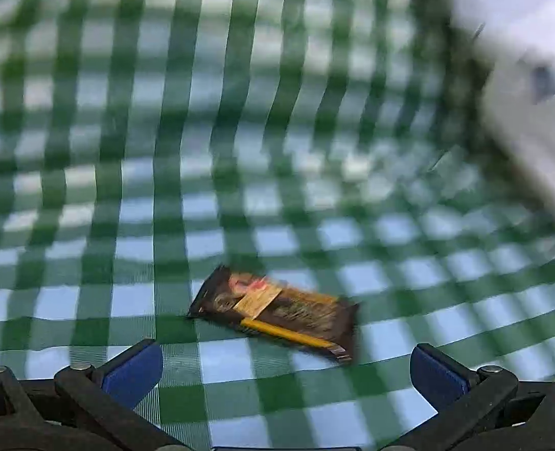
Q1. Give an estimate of the distance between the spot at pixel (79, 66) and the dark brown bar at (277, 310). Measure in centimetres.
A1. 30.7

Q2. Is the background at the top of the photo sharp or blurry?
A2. The background at the top is blurry.

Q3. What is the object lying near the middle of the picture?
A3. It is a small wrapped snack bar in a dark brown wrapper.

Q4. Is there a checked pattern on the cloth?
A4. Yes, the cloth has a green and white checked pattern.

